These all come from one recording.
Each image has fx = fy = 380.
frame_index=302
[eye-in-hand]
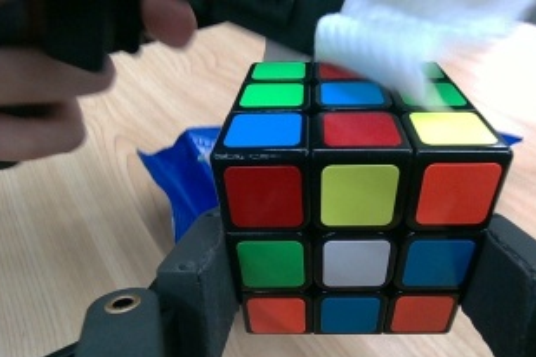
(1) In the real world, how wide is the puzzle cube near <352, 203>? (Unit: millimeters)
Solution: 56 mm
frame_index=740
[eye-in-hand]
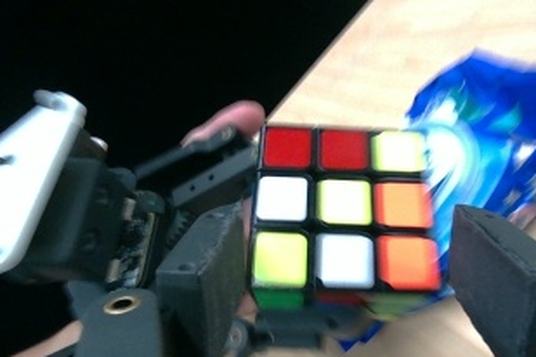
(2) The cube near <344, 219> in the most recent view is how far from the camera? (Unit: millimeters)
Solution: 120 mm
